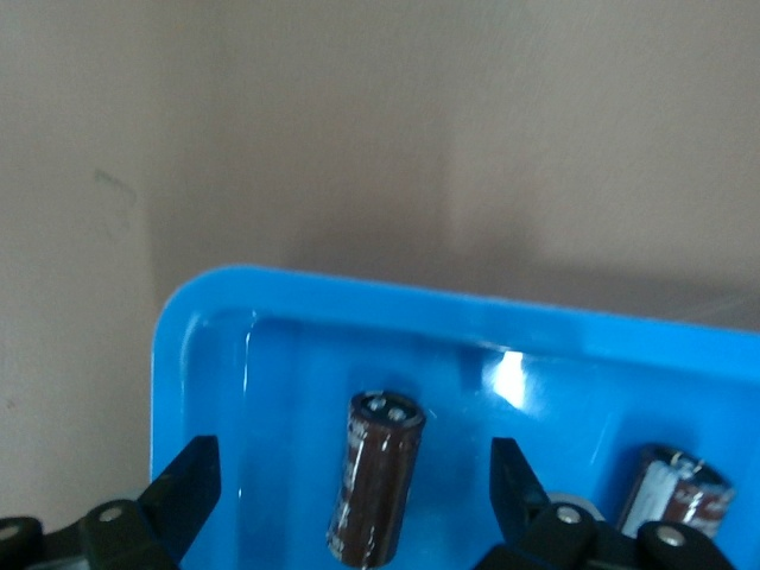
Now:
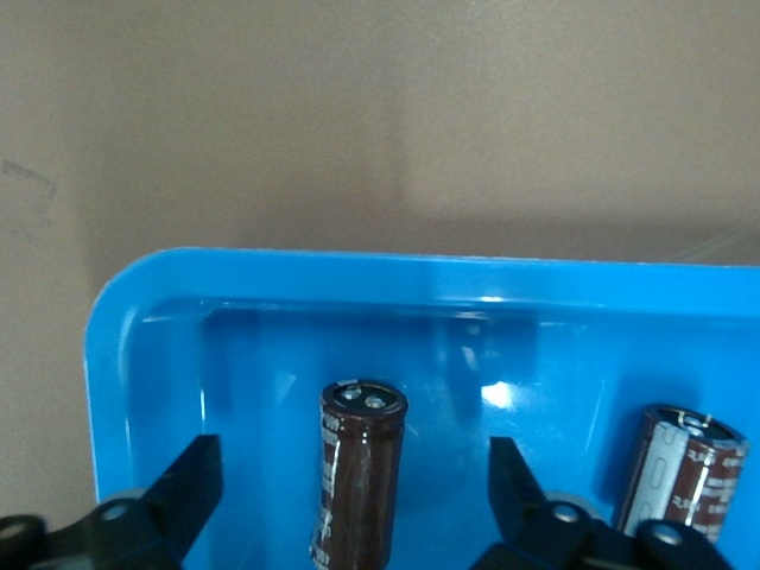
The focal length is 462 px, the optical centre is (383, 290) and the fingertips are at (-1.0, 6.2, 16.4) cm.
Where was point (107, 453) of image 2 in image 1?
[164, 432]
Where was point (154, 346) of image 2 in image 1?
[211, 346]
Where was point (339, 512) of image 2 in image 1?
[356, 506]
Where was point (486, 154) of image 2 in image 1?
[519, 202]
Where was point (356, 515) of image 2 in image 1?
[371, 511]
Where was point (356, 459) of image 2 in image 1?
[376, 463]
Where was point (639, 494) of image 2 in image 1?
[628, 525]
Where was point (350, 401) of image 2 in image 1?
[375, 412]
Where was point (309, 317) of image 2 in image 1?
[346, 332]
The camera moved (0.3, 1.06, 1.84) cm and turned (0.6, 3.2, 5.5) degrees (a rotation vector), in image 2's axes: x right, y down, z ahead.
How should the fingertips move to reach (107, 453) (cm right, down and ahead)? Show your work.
In image 1: (164, 432)
Lens distortion: small
Corrected for the turn = (164, 432) rotated by (-0.6, -3.2, -5.5) degrees = (146, 464)
Parallax in x = 146 - 107 = 39 px
Pixels from centre = 146 - 383 = -237 px
Depth = (focal length × move right - pixels from centre × move ahead) / parallax = (462 × 0.3 - (-237) × 1.84) / 39 = (138.6 - (-436.08)) / 39 = 574.68 / 39 = 14.7 cm
Right of the camera ≈ -8.9 cm
Down from the camera ≈ 5.3 cm
Offset = (right, down, depth) - fingertips = (-8.9, 5.3, 14.7) - (-1.0, 6.2, 16.4) = (-7.9, -0.9, -1.7) cm
Between the fingers? no
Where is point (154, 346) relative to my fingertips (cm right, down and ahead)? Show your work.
In image 1: (211, 346)
Lens distortion: small
Corrected for the turn = (211, 346) rotated by (-0.6, -3.2, -5.5) degrees = (187, 370)
Parallax in x = 187 - 154 = 33 px
Pixels from centre = 187 - 383 = -196 px
Depth = (focal length × move right - pixels from centre × move ahead) / parallax = (462 × 0.3 - (-196) × 1.84) / 33 = (138.6 - (-360.64)) / 33 = 499.24 / 33 = 15.1 cm
Right of the camera = (x - centre x) × depth / focal length = (154 - 383) × 15.1 / 462 = -7.5 cm
Down from the camera = (y - centre y) × depth / focal length = (346 - 290) × 15.1 / 462 = 1.8 cm
Offset = (right, down, depth) - fingertips = (-7.5, 1.8, 15.1) - (-1.0, 6.2, 16.4) = (-6.5, -4.4, -1.3) cm
Between the fingers? no
